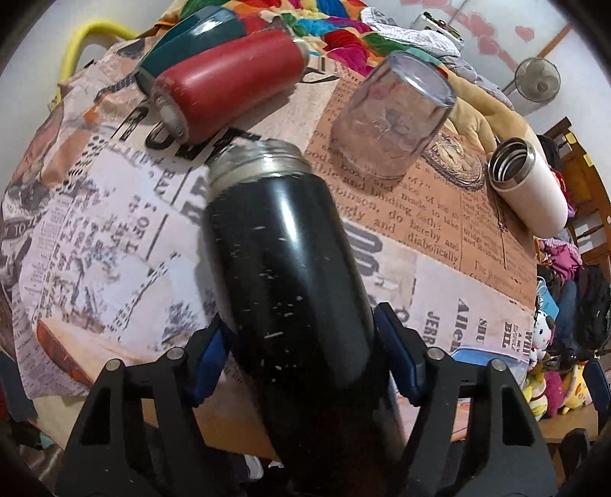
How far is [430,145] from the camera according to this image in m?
0.202

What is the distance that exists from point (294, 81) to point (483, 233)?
228 millimetres

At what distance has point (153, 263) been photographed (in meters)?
0.116

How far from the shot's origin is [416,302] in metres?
0.149

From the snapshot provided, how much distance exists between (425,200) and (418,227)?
0.094 feet

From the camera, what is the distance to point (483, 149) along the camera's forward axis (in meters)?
0.415

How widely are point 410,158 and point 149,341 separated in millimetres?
210

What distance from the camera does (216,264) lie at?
0.087 meters

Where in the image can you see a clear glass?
(393, 114)

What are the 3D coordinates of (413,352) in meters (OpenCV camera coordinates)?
(0.039, 0.039, 0.073)

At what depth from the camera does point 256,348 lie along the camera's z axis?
0.253 feet

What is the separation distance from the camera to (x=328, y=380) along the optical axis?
0.072 metres

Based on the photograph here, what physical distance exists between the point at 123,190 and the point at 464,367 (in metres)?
0.209

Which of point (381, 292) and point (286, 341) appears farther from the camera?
point (381, 292)

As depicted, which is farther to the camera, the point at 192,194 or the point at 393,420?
the point at 192,194

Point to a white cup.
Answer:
(531, 183)

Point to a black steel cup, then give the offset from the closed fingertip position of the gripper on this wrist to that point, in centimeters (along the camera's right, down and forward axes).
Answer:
(291, 275), offset (-0.5, -2.5, -5.2)

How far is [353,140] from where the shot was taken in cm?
15.5

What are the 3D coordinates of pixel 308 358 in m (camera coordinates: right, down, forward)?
(0.001, 0.038, 0.074)

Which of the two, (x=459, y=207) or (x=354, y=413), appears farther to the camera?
(x=459, y=207)

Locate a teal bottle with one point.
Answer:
(199,34)

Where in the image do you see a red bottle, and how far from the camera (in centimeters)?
(229, 82), 11.3 centimeters
